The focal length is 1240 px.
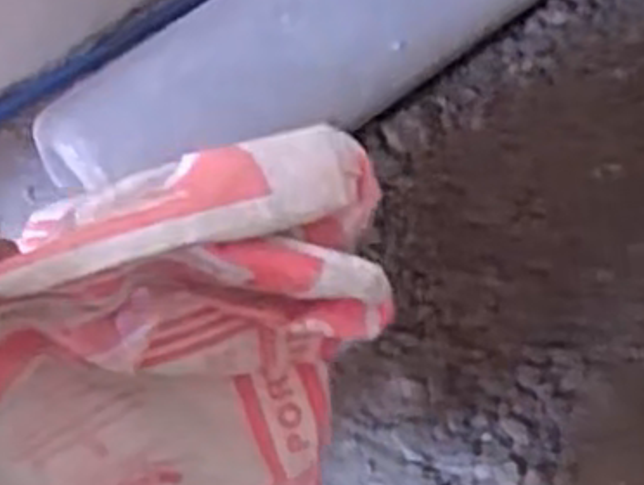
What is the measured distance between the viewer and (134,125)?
1407 millimetres

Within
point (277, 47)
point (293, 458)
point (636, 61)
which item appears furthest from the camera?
point (636, 61)

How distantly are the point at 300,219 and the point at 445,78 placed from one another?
83.5 cm

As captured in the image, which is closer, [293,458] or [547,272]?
[293,458]

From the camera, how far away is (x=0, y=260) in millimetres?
739

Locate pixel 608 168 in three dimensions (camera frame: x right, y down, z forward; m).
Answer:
(0.341, -0.087, 1.493)

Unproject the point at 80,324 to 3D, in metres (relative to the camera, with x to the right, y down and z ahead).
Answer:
(-0.160, 0.054, 0.814)

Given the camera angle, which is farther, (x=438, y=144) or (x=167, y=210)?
(x=438, y=144)

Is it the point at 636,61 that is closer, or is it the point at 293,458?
the point at 293,458

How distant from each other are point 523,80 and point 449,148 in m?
0.134

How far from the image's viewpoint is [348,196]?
2.712 feet

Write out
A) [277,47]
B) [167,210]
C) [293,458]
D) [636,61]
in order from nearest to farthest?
[167,210]
[293,458]
[277,47]
[636,61]

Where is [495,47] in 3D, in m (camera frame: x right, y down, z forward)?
(0.224, -0.251, 1.613)

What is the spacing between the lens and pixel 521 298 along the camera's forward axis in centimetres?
146.5

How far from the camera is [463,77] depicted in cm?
160.3

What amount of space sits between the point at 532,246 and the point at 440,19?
0.287m

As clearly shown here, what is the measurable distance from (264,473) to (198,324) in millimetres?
167

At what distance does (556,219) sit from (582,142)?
0.334ft

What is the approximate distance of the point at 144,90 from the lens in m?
1.403

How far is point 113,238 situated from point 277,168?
0.398 ft

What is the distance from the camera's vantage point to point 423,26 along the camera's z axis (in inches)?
56.87

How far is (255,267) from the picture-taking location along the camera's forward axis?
812 mm

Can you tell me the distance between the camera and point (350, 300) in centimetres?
84.5
